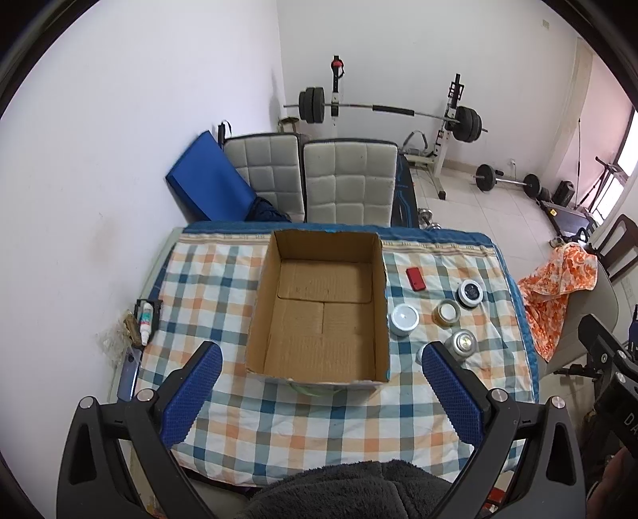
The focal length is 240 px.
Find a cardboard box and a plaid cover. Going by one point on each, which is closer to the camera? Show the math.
Cardboard box: pixel (319, 316), depth ≈ 56.7 cm
Plaid cover: pixel (258, 431), depth ≈ 41.8 cm
Depths: 41.8 < 56.7
Answer: plaid cover
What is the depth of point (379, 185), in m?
1.027
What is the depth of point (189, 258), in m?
0.689
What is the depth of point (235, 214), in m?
1.064
